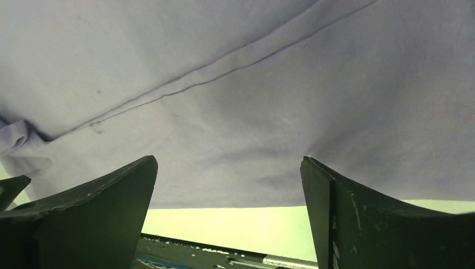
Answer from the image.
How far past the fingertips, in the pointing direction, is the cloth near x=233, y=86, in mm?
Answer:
39 mm more.
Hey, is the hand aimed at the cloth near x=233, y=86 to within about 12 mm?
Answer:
no
